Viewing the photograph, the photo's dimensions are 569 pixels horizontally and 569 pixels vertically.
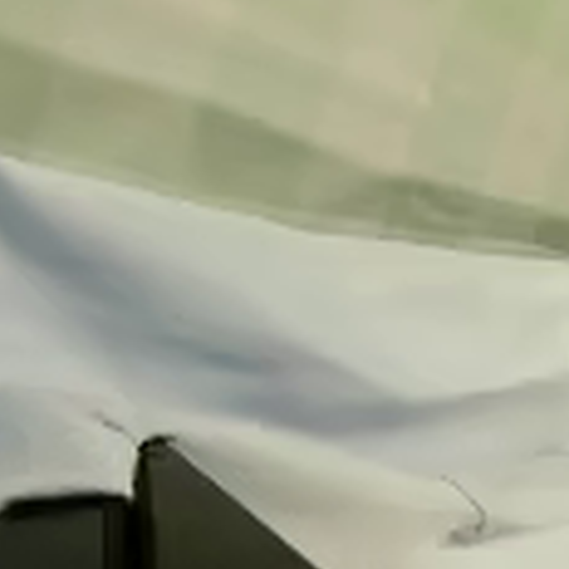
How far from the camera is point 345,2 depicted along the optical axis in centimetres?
26.9

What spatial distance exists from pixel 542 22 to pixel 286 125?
0.103 meters

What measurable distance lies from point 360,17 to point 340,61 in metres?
0.011

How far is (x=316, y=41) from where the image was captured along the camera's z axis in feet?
0.872

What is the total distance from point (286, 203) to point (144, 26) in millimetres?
65

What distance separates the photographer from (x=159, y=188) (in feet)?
0.799

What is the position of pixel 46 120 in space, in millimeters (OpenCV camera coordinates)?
(-44, -30, 215)

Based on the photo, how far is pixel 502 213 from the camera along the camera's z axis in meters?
0.352

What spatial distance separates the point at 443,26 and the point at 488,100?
0.110 feet

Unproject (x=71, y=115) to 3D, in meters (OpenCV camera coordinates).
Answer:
(-0.040, -0.032, 0.219)

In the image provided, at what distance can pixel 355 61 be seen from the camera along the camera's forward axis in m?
0.279

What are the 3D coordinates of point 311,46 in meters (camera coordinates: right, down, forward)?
(0.006, -0.053, 0.265)

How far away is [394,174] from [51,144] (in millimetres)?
112

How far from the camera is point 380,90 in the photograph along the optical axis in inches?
11.37

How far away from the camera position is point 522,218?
1.187ft

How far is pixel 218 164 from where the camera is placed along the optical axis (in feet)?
0.834

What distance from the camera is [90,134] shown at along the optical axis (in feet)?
0.736

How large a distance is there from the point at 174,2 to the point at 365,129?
7.5 cm
